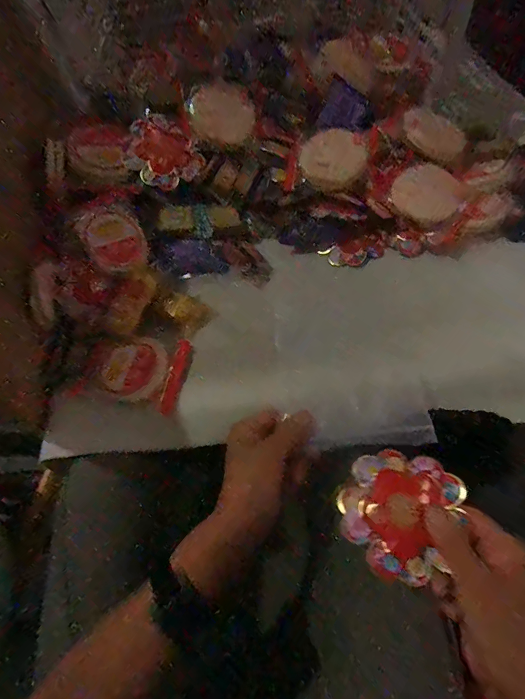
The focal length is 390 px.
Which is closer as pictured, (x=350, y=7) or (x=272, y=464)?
(x=272, y=464)

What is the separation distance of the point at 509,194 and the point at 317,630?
0.489 metres

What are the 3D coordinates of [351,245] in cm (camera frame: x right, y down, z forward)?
(10.9, -12.9, 47.5)

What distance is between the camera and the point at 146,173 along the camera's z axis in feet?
1.523

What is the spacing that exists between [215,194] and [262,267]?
111 millimetres

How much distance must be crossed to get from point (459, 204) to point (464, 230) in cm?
3.0

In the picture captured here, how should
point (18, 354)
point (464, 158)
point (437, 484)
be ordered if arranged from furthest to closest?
1. point (464, 158)
2. point (18, 354)
3. point (437, 484)

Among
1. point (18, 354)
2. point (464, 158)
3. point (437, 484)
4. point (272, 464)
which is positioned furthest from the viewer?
point (464, 158)

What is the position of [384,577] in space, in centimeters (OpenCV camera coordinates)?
(9.4, 17.6, 29.7)

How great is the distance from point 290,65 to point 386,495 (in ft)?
1.673

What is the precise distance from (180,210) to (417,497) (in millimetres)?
405

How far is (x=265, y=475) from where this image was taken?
1.150ft

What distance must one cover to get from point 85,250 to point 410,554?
424 mm

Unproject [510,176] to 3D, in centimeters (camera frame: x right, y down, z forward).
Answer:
(28.8, -20.1, 44.7)

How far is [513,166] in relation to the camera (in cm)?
45.1

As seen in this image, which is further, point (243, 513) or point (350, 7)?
point (350, 7)

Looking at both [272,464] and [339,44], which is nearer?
[272,464]

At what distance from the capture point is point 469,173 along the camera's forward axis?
0.452 meters

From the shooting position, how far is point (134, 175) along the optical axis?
463mm

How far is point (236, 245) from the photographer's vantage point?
1.597 ft

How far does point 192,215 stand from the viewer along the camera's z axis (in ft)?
1.572

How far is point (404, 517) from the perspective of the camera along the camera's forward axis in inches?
12.10

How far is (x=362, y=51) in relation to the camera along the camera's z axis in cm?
49.8
